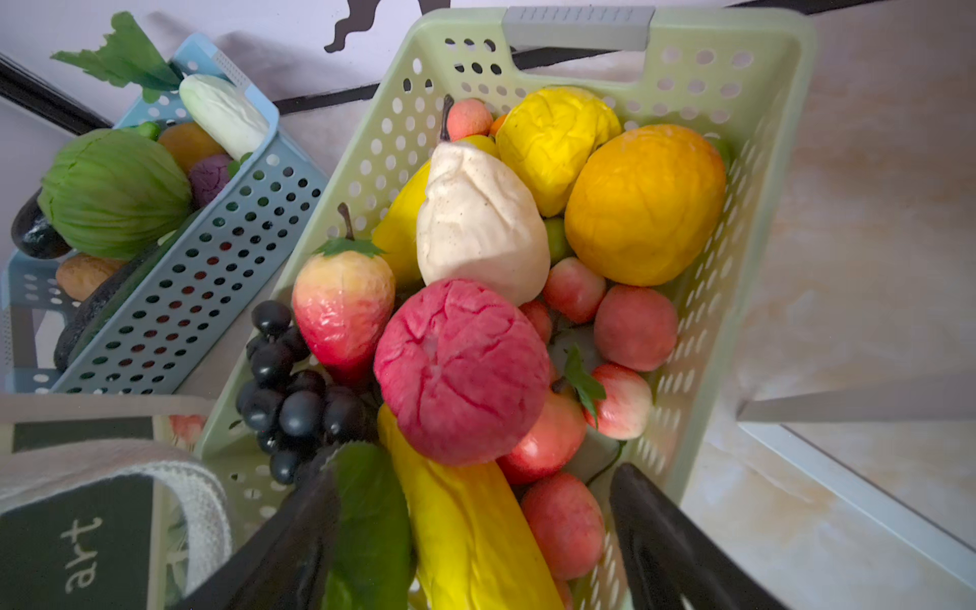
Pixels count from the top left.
Input: Trimming one side off the image so that the green basket @ 723,81 stays in, which side goes, the left or right?
Output: Left
Input: Working rightmost-first in the camera view, which should be grasped before the other, the red fruit @ 635,327 or the cabbage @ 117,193?
Output: The red fruit
Input: A laser rangefinder at the camera fires one pulse that strikes both the cabbage and the red fruit @ 635,327. Does the reflection off the cabbage come back earlier?
Output: No
Input: After a left-right flip of the picture, where would the red fruit @ 635,327 sit relative to the cabbage: left or right?
Output: Left
Input: If your eyes travel down the frame, which of the cabbage or the red fruit @ 635,327 is the final one they meet?
Output: The red fruit
Input: Would the green basket @ 723,81 be cut away before the middle if you cropped the photo bit by bit from its right side?
Output: Yes
